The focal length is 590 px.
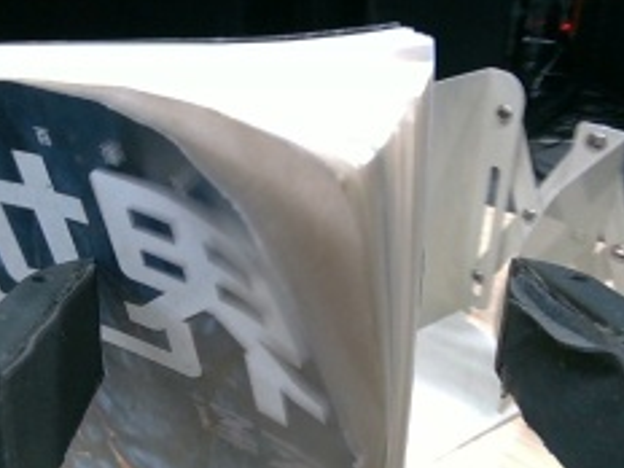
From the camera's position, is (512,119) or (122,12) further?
(122,12)

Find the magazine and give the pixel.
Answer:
(151,267)

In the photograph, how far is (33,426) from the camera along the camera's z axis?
0.07 metres

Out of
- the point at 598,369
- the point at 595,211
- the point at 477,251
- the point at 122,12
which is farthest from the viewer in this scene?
the point at 122,12

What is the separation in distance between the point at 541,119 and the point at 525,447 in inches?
75.94

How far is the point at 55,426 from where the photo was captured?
72 mm

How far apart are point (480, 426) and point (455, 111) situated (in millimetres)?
176

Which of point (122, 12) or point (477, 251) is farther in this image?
point (122, 12)

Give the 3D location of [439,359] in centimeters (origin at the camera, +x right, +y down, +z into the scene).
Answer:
(8.1, 8.0, 38.2)

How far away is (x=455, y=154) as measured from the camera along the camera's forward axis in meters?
0.35

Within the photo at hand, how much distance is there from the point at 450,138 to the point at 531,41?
1914 millimetres

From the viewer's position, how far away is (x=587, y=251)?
12.78 inches

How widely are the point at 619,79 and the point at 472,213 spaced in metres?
1.87

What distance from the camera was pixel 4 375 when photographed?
0.06 m

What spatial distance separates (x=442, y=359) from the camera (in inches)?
15.02

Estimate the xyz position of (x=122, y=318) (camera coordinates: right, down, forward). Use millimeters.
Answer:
(-38, 17, 112)

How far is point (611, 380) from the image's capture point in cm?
7.3

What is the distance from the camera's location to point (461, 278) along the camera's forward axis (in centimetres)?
40.3
